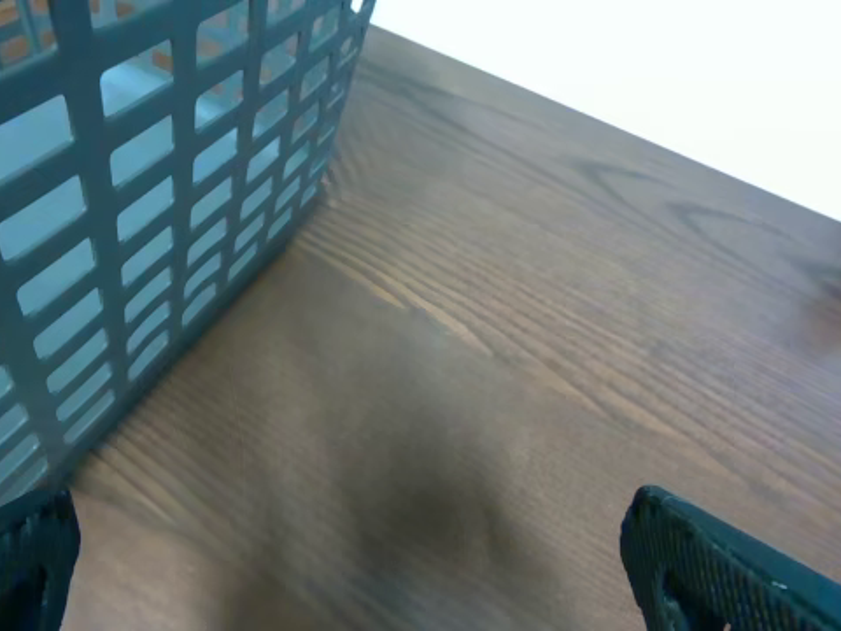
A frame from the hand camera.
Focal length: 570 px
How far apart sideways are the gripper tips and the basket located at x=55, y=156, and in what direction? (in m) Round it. left: 0.07 m
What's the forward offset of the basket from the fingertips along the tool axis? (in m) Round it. about 0.06 m
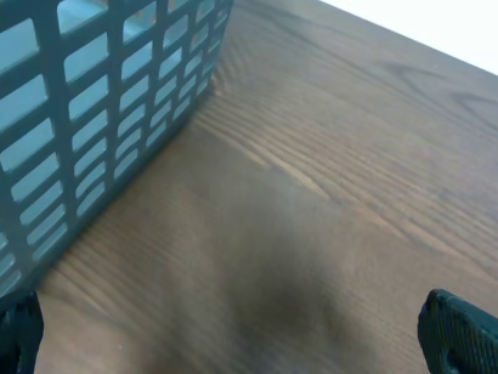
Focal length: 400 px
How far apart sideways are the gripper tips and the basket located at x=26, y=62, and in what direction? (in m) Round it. left: 0.07 m
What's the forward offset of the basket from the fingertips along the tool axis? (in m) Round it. about 0.06 m
